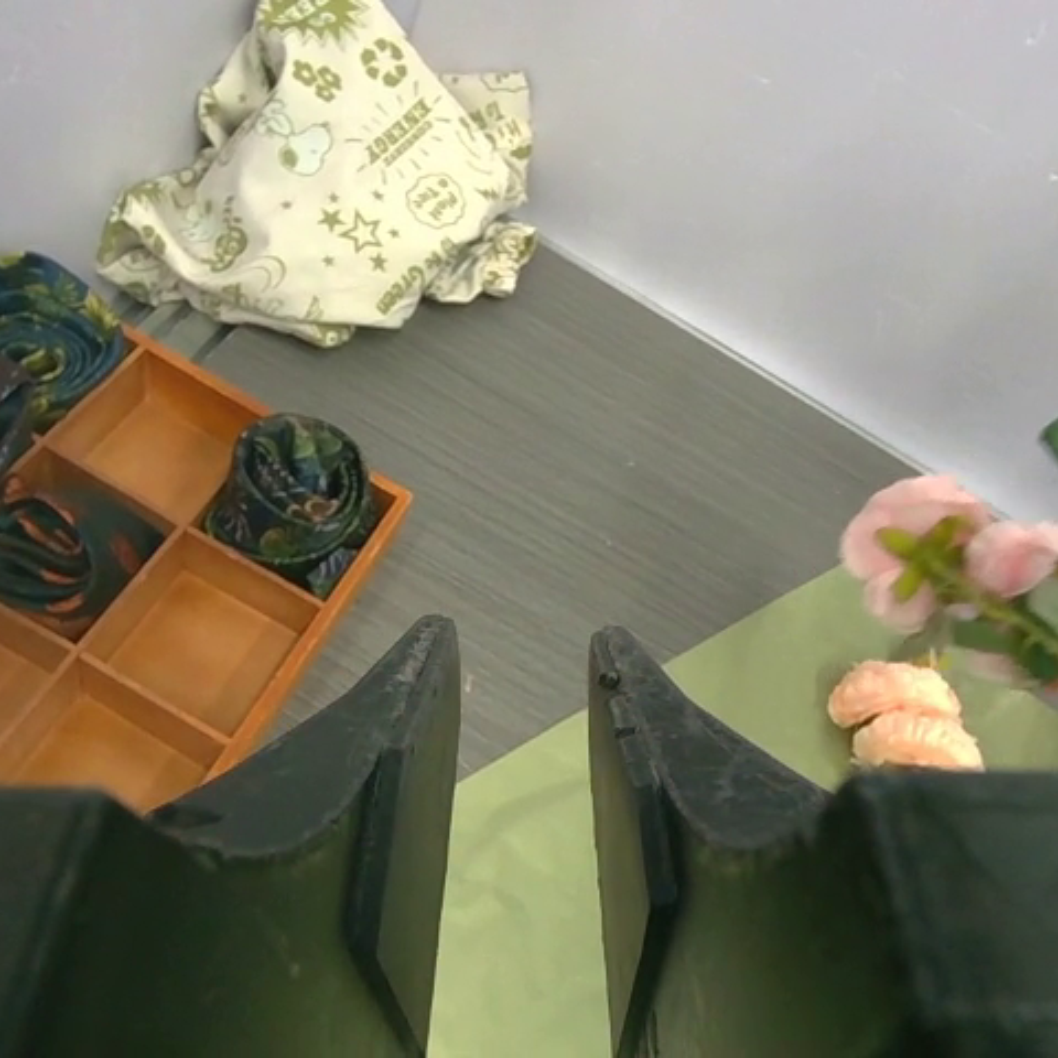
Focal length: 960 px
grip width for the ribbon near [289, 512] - 7.8 cm
